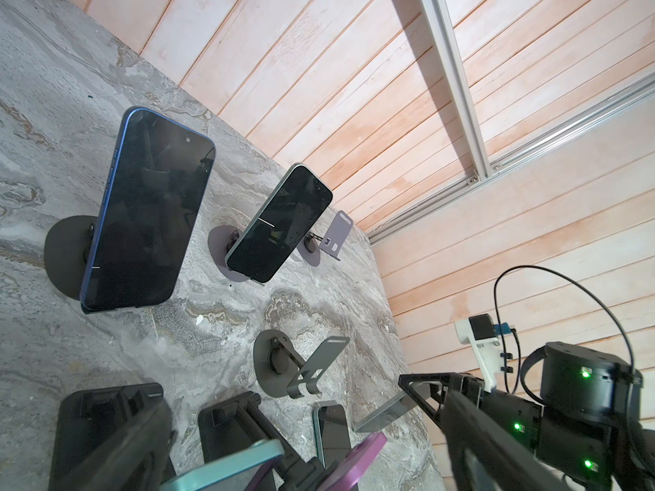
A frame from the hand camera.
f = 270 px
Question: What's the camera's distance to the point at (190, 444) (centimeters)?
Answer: 23.4 centimeters

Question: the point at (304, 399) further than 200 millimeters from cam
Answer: Yes

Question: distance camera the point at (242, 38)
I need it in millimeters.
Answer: 426 millimeters

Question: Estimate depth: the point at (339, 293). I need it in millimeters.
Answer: 591 millimeters

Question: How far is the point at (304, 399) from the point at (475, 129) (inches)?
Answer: 24.4 inches

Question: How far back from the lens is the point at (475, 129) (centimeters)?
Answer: 63.5 centimeters

